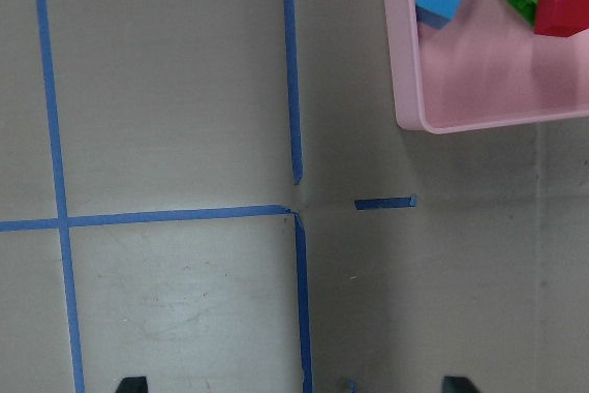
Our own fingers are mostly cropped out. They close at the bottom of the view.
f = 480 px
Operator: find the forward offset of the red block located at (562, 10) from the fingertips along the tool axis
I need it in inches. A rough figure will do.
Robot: 10 in.
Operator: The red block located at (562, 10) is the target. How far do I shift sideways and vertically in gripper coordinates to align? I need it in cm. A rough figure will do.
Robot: 24 cm right, 20 cm up.
